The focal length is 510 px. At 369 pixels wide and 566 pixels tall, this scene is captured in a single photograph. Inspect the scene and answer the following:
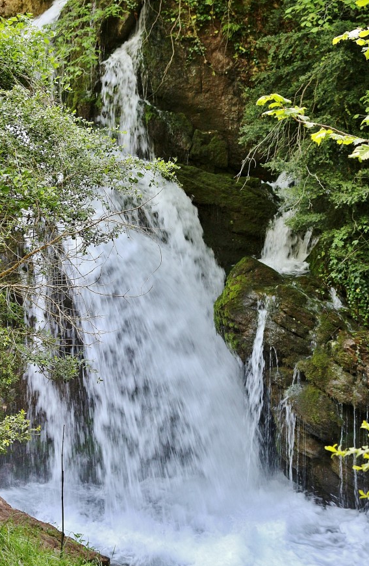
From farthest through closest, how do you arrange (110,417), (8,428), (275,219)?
(275,219)
(110,417)
(8,428)

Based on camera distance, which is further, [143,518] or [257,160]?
[257,160]

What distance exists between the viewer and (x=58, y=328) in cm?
821

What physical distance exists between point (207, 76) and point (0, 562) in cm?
870

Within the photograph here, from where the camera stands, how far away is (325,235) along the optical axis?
23.5 ft

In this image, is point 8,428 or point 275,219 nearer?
point 8,428

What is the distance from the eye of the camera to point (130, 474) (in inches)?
285

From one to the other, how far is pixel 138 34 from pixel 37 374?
21.2ft

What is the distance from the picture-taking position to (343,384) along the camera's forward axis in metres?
6.38

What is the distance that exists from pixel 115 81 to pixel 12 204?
5.91m

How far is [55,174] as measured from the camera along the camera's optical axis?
4668mm

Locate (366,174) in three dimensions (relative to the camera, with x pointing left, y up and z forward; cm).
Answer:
(-238, 142, 674)

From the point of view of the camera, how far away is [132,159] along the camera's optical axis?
17.5 feet

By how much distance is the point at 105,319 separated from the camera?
305 inches

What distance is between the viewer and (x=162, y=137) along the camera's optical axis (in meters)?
9.53

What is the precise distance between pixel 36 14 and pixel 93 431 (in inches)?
331

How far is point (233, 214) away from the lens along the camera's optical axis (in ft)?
30.2

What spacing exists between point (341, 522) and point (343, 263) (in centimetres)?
329

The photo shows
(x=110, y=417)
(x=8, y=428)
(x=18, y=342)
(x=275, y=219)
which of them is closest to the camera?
(x=8, y=428)

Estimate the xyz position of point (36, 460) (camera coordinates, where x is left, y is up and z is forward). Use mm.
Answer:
(2189, -2633, 7612)

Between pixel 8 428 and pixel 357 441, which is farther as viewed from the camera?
pixel 357 441

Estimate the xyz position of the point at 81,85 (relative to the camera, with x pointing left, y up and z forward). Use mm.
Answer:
(1882, 3615, 9508)

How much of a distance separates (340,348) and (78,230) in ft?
12.1
